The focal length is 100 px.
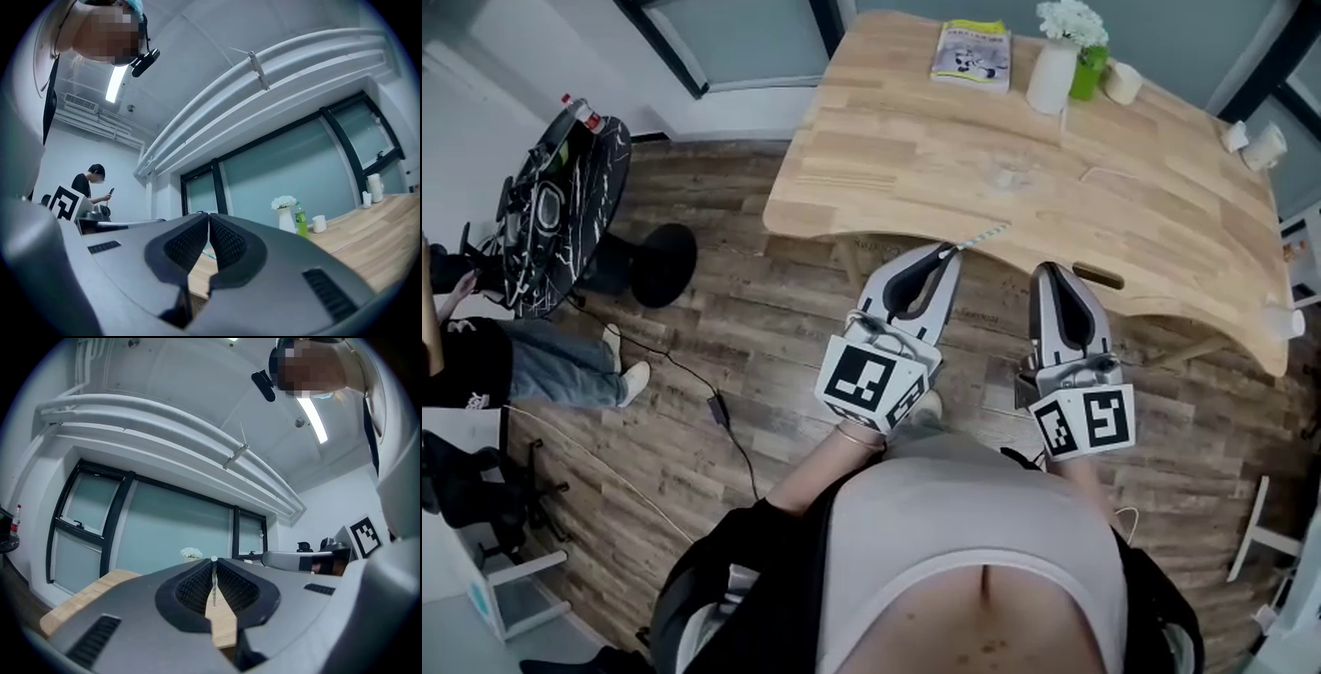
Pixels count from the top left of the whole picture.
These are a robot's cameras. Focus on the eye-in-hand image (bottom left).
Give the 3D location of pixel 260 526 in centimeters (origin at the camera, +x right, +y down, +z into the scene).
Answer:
(112.1, 43.6, 205.0)

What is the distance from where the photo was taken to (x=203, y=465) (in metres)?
1.196

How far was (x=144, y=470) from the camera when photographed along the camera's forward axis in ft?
3.331

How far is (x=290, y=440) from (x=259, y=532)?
2.277m

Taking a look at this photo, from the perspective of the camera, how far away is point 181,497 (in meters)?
1.366

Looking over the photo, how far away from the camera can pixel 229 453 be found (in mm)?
1060

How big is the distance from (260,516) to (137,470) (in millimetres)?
2348

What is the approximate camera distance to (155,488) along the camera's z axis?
1.211 meters

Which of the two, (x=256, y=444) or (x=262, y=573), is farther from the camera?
(x=256, y=444)

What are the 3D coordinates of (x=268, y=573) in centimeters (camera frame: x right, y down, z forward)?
(5.2, 5.9, 7.1)

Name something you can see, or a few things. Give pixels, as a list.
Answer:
- straw [214, 580]

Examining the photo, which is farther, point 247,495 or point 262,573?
point 247,495

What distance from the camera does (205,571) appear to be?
0.096m

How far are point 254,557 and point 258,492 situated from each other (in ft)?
3.925

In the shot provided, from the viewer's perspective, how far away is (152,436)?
795 millimetres

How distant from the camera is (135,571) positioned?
0.808m

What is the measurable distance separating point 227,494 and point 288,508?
6.144 feet
